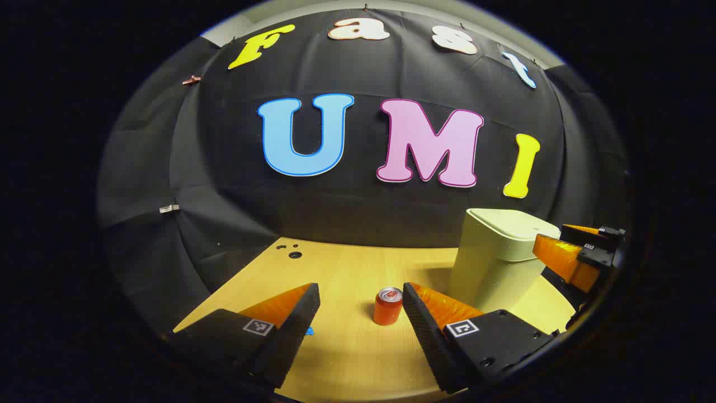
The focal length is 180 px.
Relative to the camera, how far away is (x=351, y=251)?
67.3 cm

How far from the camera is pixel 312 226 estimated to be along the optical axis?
0.67 m

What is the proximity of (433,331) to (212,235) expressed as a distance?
0.88 metres

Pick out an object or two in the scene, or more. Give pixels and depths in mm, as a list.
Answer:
- pop can [387, 306]: 304 mm
- desk [346, 268]: 562 mm

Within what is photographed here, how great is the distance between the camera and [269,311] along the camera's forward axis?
92mm

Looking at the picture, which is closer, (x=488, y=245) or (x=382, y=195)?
(x=488, y=245)

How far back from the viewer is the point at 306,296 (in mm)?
122

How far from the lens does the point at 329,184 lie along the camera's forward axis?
59.8 centimetres

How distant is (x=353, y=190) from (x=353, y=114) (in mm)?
286

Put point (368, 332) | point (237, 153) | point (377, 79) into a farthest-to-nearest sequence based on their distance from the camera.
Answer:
point (237, 153)
point (377, 79)
point (368, 332)

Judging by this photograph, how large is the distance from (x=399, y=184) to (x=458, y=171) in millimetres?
215

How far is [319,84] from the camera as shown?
45.5 cm

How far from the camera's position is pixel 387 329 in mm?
313

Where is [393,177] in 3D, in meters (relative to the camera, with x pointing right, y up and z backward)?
(0.115, 0.108, -0.564)

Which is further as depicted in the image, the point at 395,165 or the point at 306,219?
the point at 306,219

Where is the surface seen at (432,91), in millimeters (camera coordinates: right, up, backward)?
(240, 424, -429)

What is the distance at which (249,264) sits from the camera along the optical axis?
1.728ft

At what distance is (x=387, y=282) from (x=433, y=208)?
328 mm
